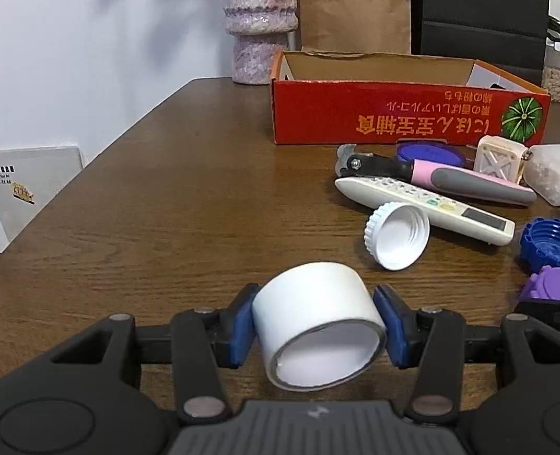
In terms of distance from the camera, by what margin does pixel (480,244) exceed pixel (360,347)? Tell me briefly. About 11.4 centimeters.
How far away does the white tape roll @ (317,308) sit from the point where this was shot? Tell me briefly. That's 11.6 centimeters.
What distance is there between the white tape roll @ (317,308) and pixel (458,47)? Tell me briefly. Approximately 64.4 centimeters.
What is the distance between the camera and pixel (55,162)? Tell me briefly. That's 90.5 centimeters.
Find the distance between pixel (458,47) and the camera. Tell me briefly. 57.7 centimeters.
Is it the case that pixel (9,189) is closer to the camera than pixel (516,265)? Nope
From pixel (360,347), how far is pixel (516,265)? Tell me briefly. My estimate is 15.9 centimeters.
